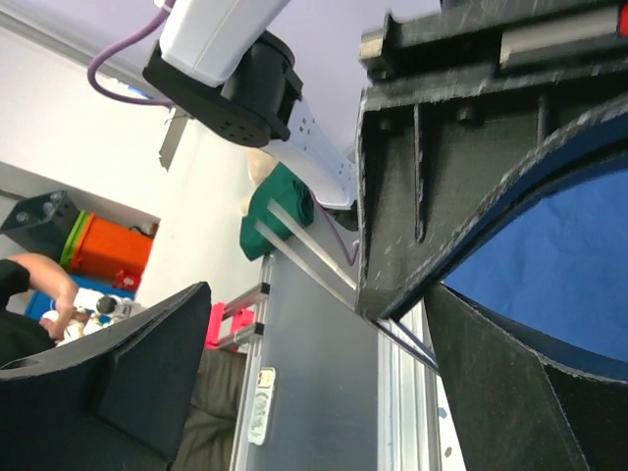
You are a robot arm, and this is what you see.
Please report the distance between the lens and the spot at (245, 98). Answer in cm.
32.6 centimeters
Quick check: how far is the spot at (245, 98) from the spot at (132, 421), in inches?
11.4 inches
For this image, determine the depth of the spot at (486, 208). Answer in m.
0.124 meters
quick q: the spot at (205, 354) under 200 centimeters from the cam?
yep
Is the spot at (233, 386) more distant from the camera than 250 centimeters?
nope
